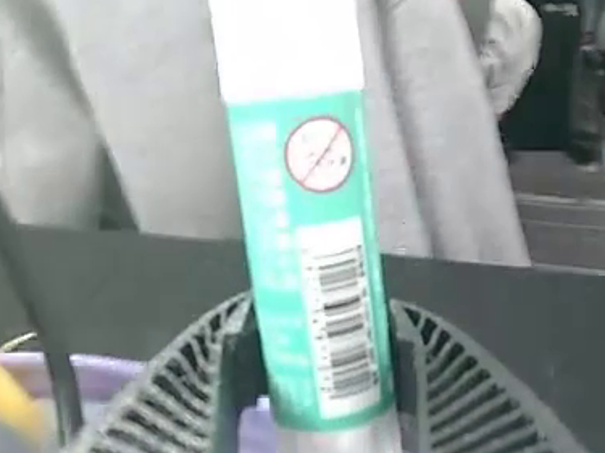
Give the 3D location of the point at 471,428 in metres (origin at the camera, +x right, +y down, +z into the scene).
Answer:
(0.022, 0.026, 0.096)

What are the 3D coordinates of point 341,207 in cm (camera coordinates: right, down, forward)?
(0.6, -0.3, 11.4)

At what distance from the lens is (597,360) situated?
14.50 inches

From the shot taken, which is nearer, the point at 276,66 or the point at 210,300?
the point at 276,66

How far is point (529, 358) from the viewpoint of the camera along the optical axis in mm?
377

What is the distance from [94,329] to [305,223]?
0.363 m

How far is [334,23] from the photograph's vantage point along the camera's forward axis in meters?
0.107

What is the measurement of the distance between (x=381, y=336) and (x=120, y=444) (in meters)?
0.046

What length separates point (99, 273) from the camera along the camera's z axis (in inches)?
19.14

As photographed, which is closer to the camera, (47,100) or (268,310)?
(268,310)

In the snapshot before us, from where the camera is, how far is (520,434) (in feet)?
0.301

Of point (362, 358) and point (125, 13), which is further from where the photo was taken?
point (125, 13)

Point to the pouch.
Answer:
[102,374]

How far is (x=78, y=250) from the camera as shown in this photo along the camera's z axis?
0.506 meters

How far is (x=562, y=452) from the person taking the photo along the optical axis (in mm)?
88

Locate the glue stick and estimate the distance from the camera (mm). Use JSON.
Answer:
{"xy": [307, 216], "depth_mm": 113}

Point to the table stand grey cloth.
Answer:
[107,54]

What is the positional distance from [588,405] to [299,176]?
0.293 metres

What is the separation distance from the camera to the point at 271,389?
0.416ft
